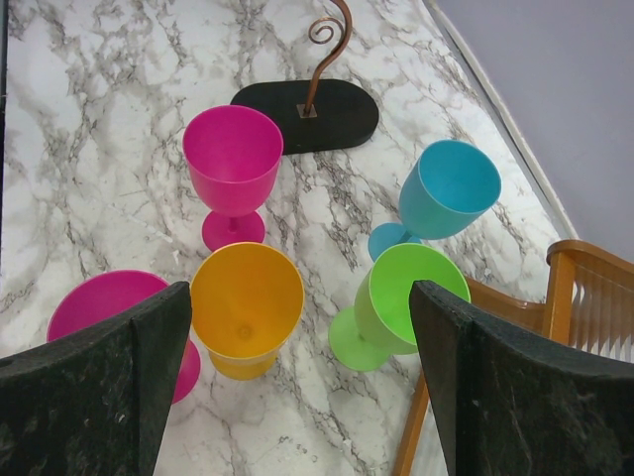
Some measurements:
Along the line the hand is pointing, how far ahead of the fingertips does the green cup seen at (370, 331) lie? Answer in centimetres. 6.1
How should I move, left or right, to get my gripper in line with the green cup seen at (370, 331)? right
